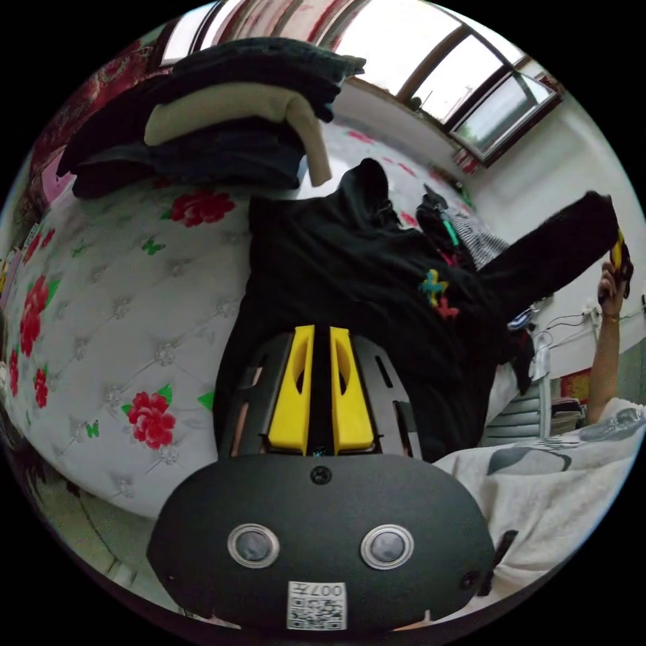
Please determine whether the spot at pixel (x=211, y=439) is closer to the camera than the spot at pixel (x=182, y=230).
yep
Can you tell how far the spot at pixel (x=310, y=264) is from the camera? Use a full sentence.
Relative to the camera, the spot at pixel (x=310, y=264) sits at a depth of 328 millimetres.
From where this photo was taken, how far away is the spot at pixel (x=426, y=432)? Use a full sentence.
The spot at pixel (x=426, y=432) lies at roughly 327 millimetres from the camera.
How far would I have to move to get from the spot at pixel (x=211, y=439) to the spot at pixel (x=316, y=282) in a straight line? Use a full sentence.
The distance from the spot at pixel (x=211, y=439) to the spot at pixel (x=316, y=282) is 304 millimetres.
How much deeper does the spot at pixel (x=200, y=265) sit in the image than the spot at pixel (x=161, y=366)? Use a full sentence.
From the camera, the spot at pixel (x=200, y=265) is more distant than the spot at pixel (x=161, y=366) by 72 millimetres.
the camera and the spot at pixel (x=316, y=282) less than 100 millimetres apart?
nope
